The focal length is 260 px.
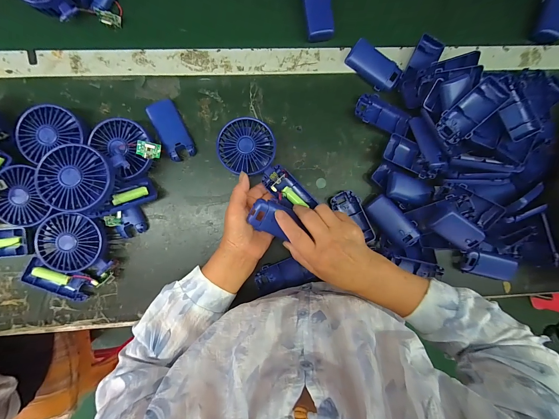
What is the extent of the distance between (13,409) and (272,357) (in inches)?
24.65

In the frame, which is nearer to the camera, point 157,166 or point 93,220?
point 93,220

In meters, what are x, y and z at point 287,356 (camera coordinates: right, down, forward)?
(0.008, 0.150, 0.261)

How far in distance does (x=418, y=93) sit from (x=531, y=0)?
27.5cm

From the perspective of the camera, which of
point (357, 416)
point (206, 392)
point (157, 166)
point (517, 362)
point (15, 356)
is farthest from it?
point (15, 356)

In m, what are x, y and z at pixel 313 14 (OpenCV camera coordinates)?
(0.054, -0.311, 0.405)

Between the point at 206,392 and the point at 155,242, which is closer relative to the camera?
the point at 206,392

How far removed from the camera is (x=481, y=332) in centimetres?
30.0

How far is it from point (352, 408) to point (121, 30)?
58.9 cm

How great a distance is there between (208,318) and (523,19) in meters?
0.71

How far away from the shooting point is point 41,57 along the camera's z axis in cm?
38.7

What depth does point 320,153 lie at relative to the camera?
0.43m

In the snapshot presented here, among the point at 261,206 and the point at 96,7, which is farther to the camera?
the point at 96,7

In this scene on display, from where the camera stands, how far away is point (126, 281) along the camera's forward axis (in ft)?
1.38

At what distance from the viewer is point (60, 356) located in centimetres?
61.4

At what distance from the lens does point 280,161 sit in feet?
1.39

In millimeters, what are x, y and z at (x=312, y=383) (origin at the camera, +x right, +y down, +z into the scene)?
(29, 153, 224)

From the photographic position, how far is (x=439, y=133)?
379 millimetres

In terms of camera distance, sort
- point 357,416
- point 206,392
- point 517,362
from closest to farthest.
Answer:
point 357,416
point 206,392
point 517,362

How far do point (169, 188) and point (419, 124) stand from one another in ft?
1.35

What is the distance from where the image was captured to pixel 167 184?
0.42m

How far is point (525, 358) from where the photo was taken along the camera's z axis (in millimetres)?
270

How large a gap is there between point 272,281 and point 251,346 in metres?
0.17
